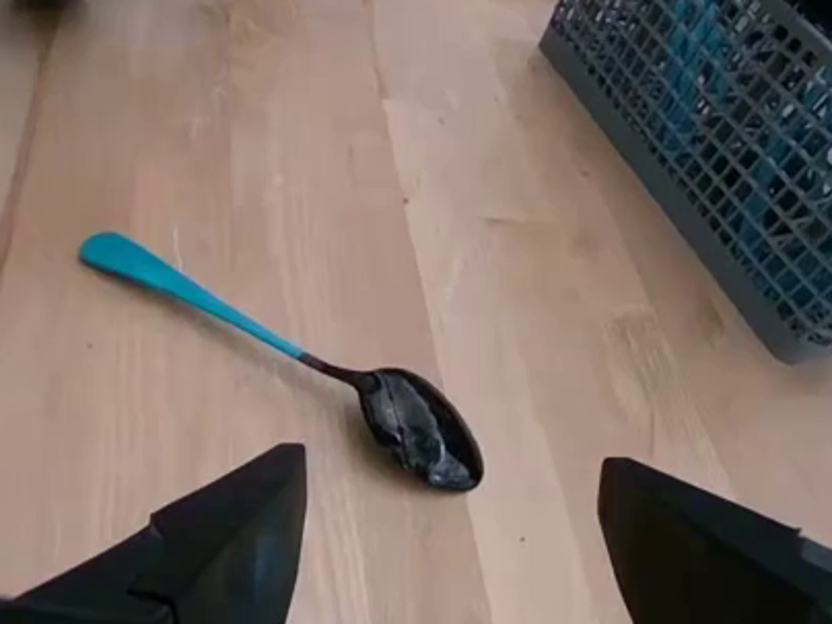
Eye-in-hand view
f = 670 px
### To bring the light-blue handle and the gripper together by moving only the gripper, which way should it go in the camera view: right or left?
Left.

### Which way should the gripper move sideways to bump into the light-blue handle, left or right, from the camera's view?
Left.

